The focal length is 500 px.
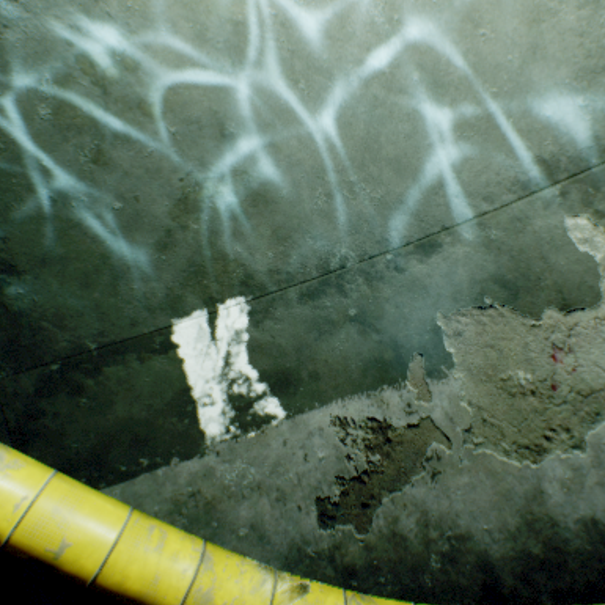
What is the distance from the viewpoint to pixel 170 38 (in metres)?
2.77

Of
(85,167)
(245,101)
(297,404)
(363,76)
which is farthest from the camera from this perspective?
(297,404)

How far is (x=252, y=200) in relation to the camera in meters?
3.50

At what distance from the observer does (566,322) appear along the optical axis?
2.95 m

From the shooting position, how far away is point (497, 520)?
11.0ft

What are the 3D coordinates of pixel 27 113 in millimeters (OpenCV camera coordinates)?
(-1584, -1104, 3020)

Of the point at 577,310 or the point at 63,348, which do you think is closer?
the point at 577,310

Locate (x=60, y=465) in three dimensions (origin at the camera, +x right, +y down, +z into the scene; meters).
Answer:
(-1.72, 1.16, 3.87)

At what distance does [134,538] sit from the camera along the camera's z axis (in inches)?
117

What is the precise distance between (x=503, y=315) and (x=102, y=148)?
9.08ft

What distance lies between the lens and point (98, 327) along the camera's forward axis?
12.6 ft

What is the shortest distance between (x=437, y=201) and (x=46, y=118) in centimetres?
243

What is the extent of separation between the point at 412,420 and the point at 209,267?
182 centimetres

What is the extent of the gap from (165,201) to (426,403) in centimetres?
228

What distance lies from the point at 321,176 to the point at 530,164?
52.0 inches

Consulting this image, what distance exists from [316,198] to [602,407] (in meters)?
2.23

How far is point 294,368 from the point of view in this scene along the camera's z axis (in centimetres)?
377

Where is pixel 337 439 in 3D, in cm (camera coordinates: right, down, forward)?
(27, 99, 371)

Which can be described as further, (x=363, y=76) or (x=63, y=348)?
(x=63, y=348)

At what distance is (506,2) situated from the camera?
237cm

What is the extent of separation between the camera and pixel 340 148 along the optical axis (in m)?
3.21

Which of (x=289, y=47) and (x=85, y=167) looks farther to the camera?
(x=85, y=167)

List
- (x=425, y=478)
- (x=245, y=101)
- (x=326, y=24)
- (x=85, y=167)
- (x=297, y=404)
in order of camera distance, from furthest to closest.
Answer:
(x=297, y=404), (x=425, y=478), (x=85, y=167), (x=245, y=101), (x=326, y=24)
